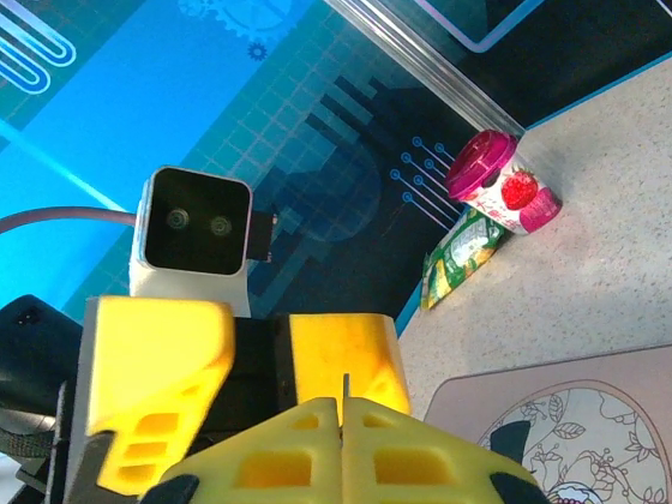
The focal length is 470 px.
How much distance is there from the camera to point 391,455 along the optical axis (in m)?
0.072

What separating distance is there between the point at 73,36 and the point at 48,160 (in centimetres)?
18.8

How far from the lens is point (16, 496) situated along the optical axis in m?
0.246

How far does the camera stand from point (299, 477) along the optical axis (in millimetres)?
73

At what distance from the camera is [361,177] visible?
77.3 centimetres

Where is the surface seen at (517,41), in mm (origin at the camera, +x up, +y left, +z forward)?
(312, -269, 689)

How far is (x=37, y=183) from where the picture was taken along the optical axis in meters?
0.643

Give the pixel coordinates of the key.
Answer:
(343, 385)

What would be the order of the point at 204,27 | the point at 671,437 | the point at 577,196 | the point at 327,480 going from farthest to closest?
the point at 204,27 → the point at 577,196 → the point at 671,437 → the point at 327,480

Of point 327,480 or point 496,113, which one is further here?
point 496,113

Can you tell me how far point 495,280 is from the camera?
555 millimetres

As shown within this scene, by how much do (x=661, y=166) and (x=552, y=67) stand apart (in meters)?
0.331

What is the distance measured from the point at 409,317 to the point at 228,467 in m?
0.670

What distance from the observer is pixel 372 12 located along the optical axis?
78.0cm

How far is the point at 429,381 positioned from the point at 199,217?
410 millimetres

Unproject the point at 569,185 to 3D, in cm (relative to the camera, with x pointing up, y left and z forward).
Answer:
(7.8, -27.2, 54.4)

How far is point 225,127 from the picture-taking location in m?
0.722

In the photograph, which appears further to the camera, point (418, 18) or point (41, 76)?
point (418, 18)
